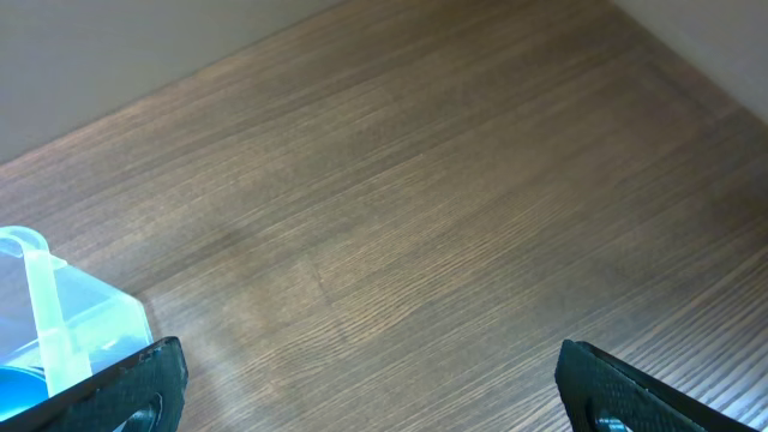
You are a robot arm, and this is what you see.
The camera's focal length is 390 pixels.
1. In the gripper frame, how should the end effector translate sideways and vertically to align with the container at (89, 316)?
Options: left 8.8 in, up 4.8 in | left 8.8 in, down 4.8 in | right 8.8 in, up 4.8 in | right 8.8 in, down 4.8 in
left 8.8 in, down 4.8 in
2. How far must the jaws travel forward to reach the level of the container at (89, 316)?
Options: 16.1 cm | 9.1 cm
16.1 cm
